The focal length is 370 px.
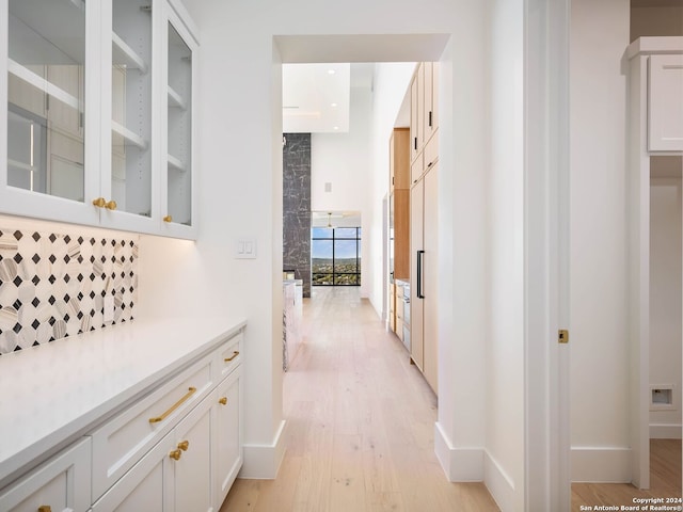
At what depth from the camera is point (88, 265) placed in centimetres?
164

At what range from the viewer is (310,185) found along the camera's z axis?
10.6 metres

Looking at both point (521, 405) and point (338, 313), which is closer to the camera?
point (521, 405)

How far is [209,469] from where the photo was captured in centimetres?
146

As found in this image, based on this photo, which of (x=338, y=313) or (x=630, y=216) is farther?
(x=338, y=313)

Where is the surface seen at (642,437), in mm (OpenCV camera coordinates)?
(1507, 910, 1860)

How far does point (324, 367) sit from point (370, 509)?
2.23m

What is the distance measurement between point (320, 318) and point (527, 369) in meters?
5.81

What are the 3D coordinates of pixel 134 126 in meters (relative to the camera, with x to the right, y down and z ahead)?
(-0.80, -0.50, 1.44)

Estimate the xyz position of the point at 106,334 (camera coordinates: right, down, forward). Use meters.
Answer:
(-1.00, 0.33, 1.58)

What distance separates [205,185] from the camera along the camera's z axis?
6.60ft

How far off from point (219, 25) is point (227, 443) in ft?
6.97

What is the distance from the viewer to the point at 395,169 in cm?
541

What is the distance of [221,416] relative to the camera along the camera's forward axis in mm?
1605

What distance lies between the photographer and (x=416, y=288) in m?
3.68

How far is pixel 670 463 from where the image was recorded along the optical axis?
2072mm

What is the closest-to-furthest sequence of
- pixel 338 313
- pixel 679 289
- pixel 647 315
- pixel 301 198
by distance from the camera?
pixel 647 315
pixel 679 289
pixel 338 313
pixel 301 198

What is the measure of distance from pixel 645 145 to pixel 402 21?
1392 millimetres

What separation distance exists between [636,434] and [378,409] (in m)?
1.60

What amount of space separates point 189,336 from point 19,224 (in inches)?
27.5

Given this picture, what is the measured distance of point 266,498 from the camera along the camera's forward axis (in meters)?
1.81

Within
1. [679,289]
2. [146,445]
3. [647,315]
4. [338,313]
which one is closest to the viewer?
[146,445]

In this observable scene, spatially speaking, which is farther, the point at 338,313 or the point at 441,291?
the point at 338,313
